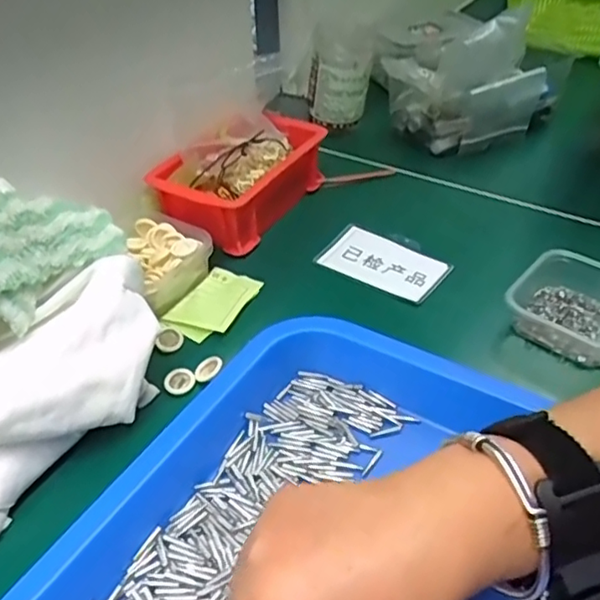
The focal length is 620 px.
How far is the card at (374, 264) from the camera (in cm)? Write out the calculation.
Endpoints: (331, 243), (436, 286)
Actual span ≈ 9.0 cm
Span in the image = √((436 − 331)² + (286 − 243)²) = 113 px
Depth = focal length × actual span / span in the image = 620 × 9.0 / 113 = 49.4 cm
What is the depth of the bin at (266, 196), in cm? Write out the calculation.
Endpoints: (186, 222), (297, 118)
Actual span ≈ 13.3 cm
Span in the image = √((297 − 186)² + (222 − 118)²) = 152 px
Depth = focal length × actual span / span in the image = 620 × 13.3 / 152 = 54.2 cm
